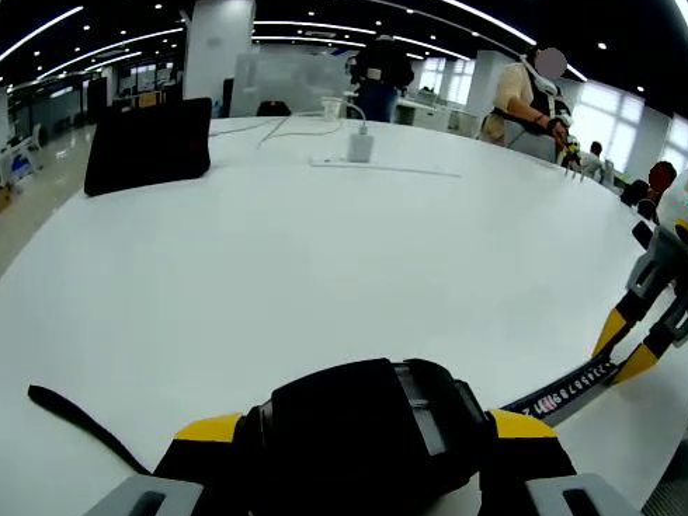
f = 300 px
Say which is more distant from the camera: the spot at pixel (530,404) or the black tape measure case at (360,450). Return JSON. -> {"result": "spot at pixel (530,404)"}
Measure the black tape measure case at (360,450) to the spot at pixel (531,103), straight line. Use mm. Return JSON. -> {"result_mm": 1711}
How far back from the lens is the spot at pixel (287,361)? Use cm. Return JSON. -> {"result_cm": 17.8}
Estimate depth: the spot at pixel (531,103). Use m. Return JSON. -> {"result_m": 1.177}
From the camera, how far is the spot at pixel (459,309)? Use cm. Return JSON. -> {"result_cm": 23.5}
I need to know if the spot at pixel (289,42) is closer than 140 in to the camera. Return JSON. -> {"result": false}
